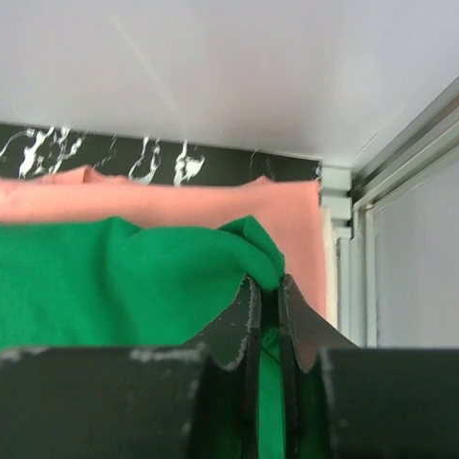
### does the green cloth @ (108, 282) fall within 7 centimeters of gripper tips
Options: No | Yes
No

